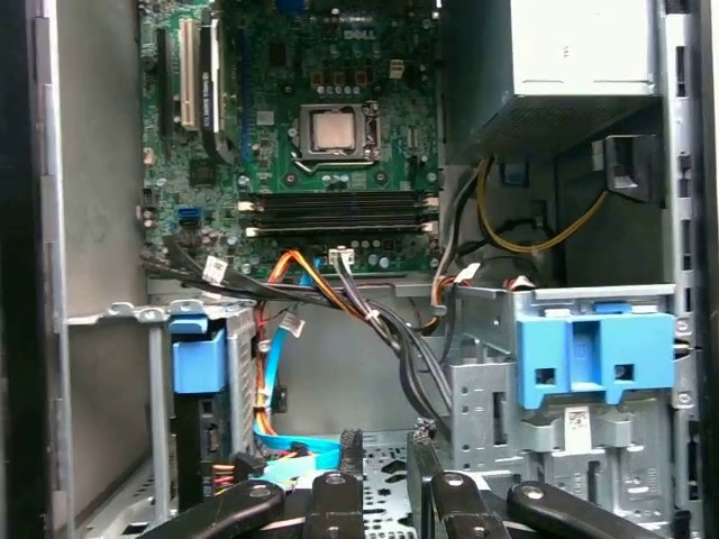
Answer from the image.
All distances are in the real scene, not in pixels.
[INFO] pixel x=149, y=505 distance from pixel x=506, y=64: 32.8 centimeters
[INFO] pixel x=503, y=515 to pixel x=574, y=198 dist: 31.9 centimeters
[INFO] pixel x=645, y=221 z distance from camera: 26.3 centimeters
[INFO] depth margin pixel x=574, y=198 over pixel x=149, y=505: 10.4 centimeters
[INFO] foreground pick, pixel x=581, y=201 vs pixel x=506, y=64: Pixel x=506, y=64
